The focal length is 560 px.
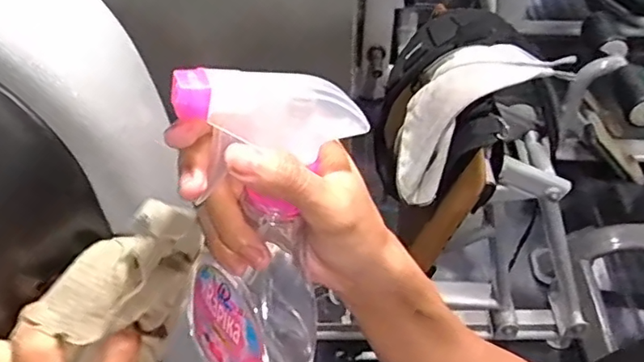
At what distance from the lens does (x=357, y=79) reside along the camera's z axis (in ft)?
7.111

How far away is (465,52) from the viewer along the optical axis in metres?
0.969

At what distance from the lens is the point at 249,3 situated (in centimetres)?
178.7

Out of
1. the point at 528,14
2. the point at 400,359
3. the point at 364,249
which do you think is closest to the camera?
the point at 364,249

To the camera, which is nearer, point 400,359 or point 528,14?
point 400,359

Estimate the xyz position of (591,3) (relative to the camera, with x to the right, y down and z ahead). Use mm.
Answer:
(1214, -799, 2536)

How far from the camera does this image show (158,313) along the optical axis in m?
0.313

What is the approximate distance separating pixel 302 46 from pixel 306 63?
88 millimetres

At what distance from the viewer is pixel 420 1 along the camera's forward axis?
245.8cm

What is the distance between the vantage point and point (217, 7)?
178.5cm

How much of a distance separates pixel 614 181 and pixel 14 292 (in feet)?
7.028

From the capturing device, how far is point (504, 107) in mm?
1250

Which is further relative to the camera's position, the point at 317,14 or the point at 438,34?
the point at 317,14

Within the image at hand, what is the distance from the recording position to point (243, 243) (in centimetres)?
25.8

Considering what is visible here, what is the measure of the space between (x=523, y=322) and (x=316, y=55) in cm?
113.3

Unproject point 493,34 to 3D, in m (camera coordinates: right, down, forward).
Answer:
(0.300, -0.258, 0.989)

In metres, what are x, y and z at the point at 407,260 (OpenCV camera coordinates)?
(0.047, 0.044, 0.311)

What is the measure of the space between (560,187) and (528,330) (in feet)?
2.142

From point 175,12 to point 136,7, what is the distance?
0.400 feet

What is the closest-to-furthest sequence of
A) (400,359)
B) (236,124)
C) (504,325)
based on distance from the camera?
(236,124) < (400,359) < (504,325)

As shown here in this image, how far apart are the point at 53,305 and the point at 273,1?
5.459 feet

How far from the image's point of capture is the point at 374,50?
2151mm

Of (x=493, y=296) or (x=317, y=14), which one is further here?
(x=317, y=14)
